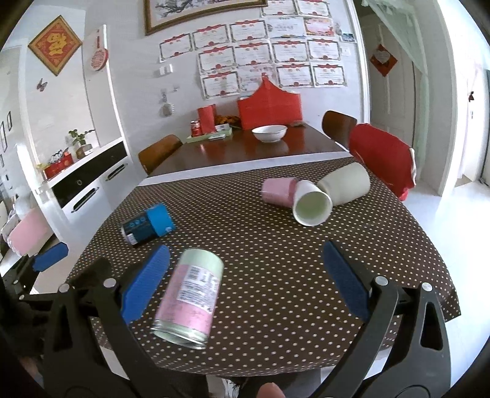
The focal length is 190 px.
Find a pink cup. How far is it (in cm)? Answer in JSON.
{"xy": [278, 191], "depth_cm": 39.6}
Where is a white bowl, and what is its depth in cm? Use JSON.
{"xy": [264, 137], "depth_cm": 87.0}
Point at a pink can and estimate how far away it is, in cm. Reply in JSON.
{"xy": [182, 321], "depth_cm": 16.0}
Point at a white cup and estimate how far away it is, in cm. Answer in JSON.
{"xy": [312, 208], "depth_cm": 35.8}
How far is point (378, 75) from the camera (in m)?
1.57
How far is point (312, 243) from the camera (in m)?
0.31
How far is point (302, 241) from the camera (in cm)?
32.4
